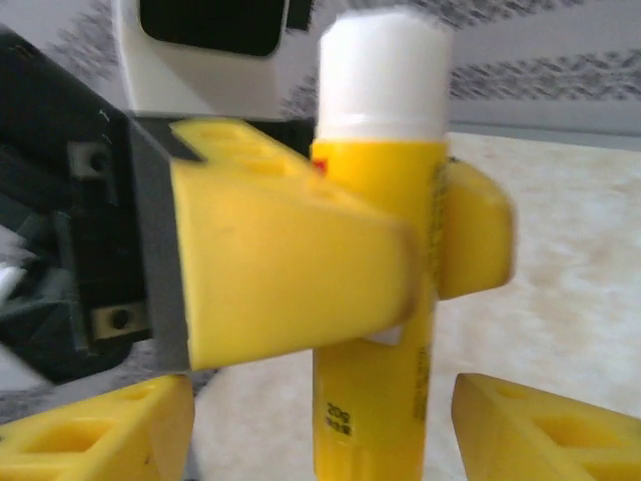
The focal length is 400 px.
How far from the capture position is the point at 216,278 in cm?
6.1

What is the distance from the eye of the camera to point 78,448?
2.82 inches

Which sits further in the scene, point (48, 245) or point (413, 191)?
point (48, 245)

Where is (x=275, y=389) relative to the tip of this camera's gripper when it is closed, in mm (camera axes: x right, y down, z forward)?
(-69, 184, 505)

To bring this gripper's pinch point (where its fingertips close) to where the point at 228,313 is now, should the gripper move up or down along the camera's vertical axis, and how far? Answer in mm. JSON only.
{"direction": "up", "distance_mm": 25}

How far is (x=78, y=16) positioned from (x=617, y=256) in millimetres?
723

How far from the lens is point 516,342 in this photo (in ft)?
1.384

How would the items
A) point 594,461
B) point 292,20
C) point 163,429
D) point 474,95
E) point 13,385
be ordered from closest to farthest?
point 594,461 → point 163,429 → point 292,20 → point 13,385 → point 474,95

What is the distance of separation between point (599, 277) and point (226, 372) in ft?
1.896

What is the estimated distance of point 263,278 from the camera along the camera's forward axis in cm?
5.9

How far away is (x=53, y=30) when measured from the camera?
51.6 cm

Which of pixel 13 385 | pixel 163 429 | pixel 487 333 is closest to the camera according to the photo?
pixel 163 429

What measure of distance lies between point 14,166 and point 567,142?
0.634 metres

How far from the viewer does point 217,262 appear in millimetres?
60

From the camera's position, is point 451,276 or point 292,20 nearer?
point 451,276

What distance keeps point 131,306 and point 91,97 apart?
0.334 ft

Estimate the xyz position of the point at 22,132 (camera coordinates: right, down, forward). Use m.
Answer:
(-0.113, -0.042, 0.147)

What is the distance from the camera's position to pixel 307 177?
0.222ft

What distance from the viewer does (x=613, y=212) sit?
1.460 feet

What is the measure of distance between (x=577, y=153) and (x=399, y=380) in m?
0.584

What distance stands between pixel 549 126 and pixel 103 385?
0.865m

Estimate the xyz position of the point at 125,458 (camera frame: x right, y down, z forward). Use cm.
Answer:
(-3.2, 3.5, 6.3)

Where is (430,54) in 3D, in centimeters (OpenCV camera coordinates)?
(1.8, -3.1, 6.5)

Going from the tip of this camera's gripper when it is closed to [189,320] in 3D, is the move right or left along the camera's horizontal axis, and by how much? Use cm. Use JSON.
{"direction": "left", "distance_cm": 2.2}

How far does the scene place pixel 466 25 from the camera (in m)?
0.591

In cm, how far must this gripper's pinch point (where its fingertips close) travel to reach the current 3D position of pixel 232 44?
10.3

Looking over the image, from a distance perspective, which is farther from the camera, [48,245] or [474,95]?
[474,95]
